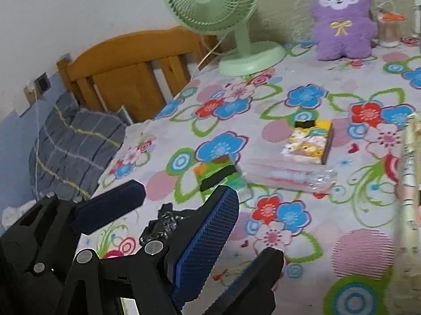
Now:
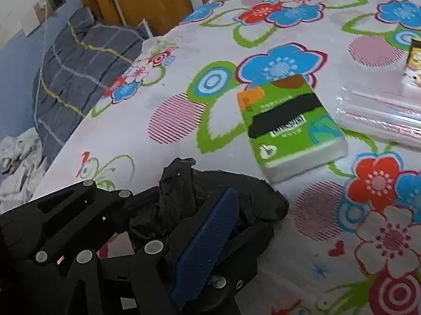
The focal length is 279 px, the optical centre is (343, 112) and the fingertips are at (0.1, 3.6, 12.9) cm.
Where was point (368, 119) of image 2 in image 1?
[262, 176]
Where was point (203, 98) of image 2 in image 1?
[176, 172]
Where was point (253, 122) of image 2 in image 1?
[202, 183]
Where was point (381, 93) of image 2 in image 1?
[270, 161]
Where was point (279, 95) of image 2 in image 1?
[215, 168]
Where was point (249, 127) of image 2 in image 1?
[200, 186]
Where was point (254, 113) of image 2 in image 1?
[202, 178]
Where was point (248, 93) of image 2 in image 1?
[199, 167]
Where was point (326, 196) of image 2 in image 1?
[240, 219]
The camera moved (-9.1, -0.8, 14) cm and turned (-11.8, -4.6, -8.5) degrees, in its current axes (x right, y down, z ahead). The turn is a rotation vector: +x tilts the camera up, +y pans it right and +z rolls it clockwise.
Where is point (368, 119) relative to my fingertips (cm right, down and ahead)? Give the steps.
In image 1: (262, 176)
Lens distortion: too large to triangulate
Depth by eye ≈ 18.1 cm
Right of the camera = (x - centre x) × depth / focal length = (368 - 343) × 18.1 / 279 = 1.6 cm
Down from the camera = (y - centre y) × depth / focal length = (119 - 112) × 18.1 / 279 = 0.5 cm
Offset = (right, down, depth) - fingertips = (1.6, 0.5, 18.1) - (0.1, 3.6, 12.9) = (1.5, -3.1, 5.2) cm
Between the fingers? no
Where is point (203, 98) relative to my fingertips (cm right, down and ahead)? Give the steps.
In image 1: (176, 172)
Lens distortion: too large to triangulate
Depth by eye ≈ 22.7 cm
Right of the camera ≈ -12.5 cm
Down from the camera ≈ -1.3 cm
Offset = (right, down, depth) - fingertips = (-12.5, -1.3, 22.7) - (0.1, 3.6, 12.9) = (-12.6, -4.9, 9.8) cm
Between the fingers? no
